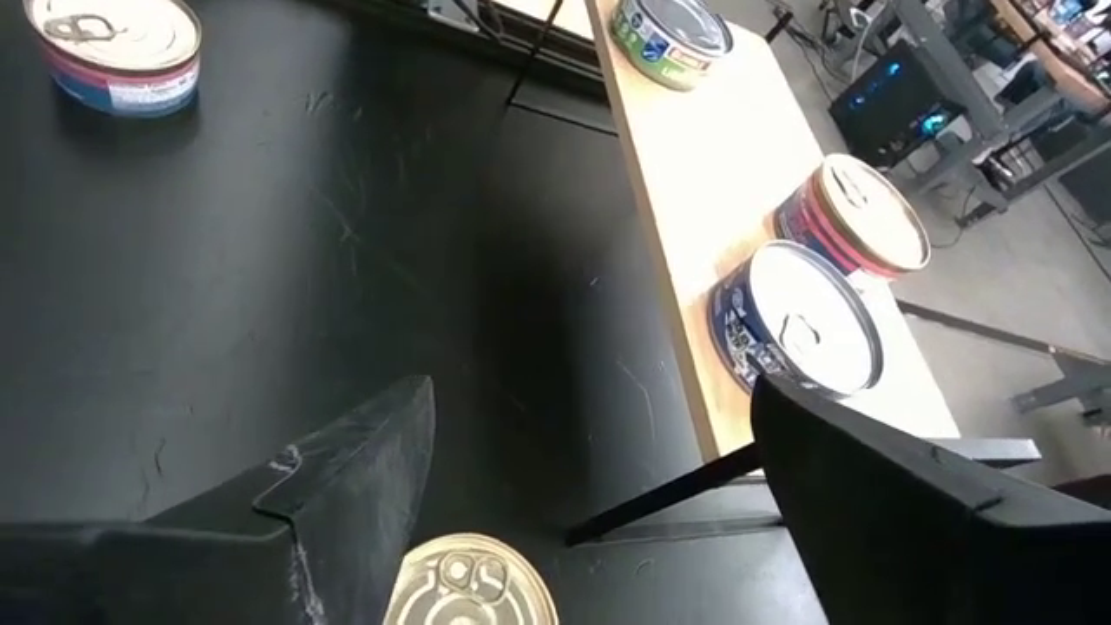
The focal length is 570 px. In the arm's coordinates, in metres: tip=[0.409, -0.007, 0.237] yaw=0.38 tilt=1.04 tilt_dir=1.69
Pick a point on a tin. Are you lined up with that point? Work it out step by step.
Tin: at (122, 44)
Where the gripper would land if lowered vertically: (379, 593)
Gap right in the picture ~ -0.214 m
Gap up in the picture ~ 0.274 m
Picture right, in the arm's axes = (cos(yaw), sin(yaw)) = (cos(0.38), sin(0.38)) = (0.929, 0.371)
Picture up, in the arm's axes = (-sin(yaw), cos(yaw)) = (-0.371, 0.929)
Move = gap right * picture right + gap up * picture up = -0.214 * (0.929, 0.371) + 0.274 * (-0.371, 0.929) = (-0.300, 0.175) m
Goal = tip + move = (0.409, -0.007) + (-0.300, 0.175) = (0.109, 0.168) m
Length of the move = sqrt((-0.300)**2 + 0.175**2) = 0.347 m
Lined up (within 0.02 m)? 0.347 >= 0.02, so no
